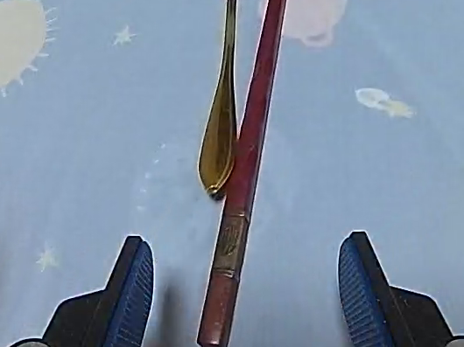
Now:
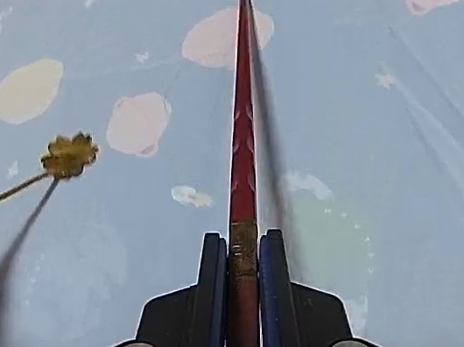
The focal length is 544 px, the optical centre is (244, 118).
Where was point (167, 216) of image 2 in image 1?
[352, 121]
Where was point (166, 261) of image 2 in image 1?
[354, 178]
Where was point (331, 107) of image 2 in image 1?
out of view
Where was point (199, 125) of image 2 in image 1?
[385, 21]
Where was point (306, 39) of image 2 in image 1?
out of view
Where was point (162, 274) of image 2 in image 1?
[348, 194]
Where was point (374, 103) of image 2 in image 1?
out of view
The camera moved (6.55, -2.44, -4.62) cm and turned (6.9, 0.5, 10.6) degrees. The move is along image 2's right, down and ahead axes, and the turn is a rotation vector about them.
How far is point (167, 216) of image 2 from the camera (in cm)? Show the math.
In image 1: (352, 121)
Lens distortion: small
Without the rotation = (352, 121) rotated by (-6.9, -0.5, -10.6) degrees = (352, 167)
Shift in x = 352 - 167 = 185 px
Pixels from centre = 352 - 244 = 108 px
Depth = (focal length * move right - pixels from centre * move ahead) / shift = (544 * 6.55 - 108 * (-4.62)) / 185 = (3563.2 - (-498.96)) / 185 = 4062.16 / 185 = 22.0 cm
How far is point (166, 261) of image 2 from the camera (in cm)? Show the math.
In image 1: (354, 178)
Lens distortion: too large to triangulate
Depth by eye ~ 20.1 cm
